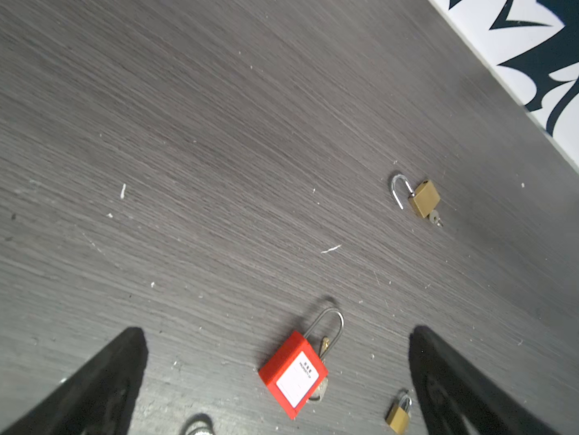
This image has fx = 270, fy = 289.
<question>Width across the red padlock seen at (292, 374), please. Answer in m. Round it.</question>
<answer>About 0.04 meters across.</answer>
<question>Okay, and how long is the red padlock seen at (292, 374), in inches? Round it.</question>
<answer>Best guess, 4 inches.</answer>
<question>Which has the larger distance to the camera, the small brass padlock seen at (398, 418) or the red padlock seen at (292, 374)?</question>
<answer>The small brass padlock is farther.</answer>
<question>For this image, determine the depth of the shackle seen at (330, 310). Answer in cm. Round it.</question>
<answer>Its depth is about 25 centimeters.</answer>
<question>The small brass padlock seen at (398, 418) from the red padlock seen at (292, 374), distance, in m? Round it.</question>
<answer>I get 0.15 meters.</answer>
